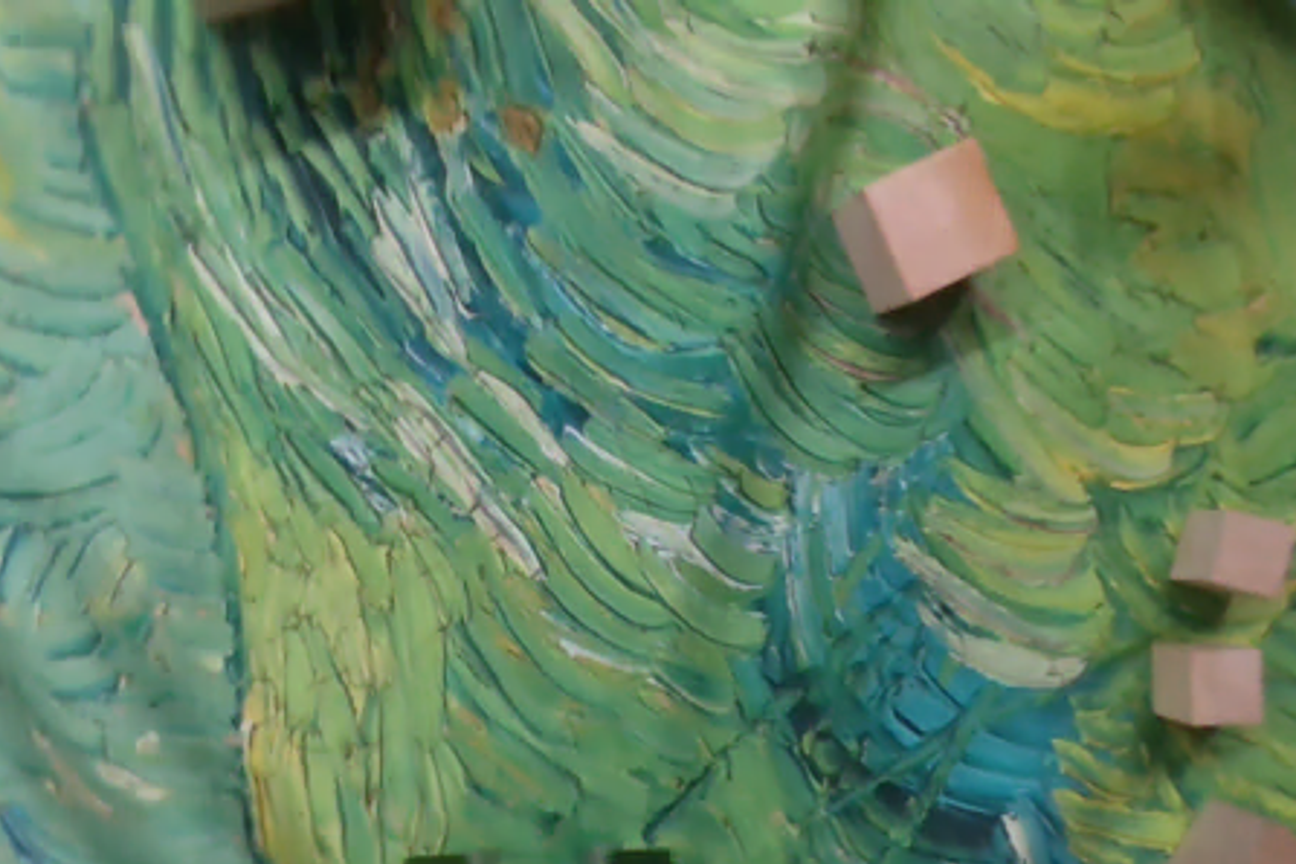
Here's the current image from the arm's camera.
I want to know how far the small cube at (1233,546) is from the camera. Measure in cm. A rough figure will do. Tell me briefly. I'd estimate 34cm.
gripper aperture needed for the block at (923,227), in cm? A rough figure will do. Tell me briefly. 4cm wide.
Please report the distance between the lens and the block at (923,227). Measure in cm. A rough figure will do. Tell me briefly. Close to 33cm.
